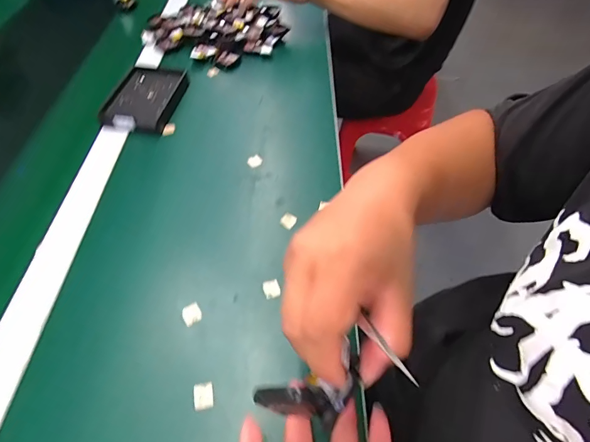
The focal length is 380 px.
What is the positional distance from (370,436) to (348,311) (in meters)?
0.13

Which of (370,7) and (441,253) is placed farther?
(370,7)

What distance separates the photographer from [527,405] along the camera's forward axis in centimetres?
24.4

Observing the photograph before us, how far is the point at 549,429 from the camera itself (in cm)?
22.6

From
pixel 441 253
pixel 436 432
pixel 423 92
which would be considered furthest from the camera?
pixel 423 92

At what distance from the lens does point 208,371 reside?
1.109ft

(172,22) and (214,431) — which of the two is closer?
(214,431)

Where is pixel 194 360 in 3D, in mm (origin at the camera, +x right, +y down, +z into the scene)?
(-93, 128, 345)

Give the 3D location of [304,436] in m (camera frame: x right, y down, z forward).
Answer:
(0.006, 0.153, 0.266)

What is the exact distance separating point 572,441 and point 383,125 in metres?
1.07

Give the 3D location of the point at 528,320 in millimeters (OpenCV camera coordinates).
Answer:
(156, 66, 250)

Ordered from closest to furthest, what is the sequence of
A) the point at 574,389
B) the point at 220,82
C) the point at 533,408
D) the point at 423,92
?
the point at 574,389
the point at 533,408
the point at 220,82
the point at 423,92

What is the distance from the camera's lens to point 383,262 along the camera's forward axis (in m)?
0.21

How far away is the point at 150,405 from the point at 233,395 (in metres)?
0.07

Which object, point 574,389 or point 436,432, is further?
point 436,432

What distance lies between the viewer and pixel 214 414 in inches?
12.40

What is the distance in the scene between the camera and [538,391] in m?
0.23

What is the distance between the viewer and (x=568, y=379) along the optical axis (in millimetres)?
217

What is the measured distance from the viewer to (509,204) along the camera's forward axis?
0.37 m

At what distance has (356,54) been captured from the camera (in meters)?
0.98

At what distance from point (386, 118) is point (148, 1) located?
0.80 metres

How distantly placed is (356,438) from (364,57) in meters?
0.93

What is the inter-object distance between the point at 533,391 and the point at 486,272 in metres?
0.30
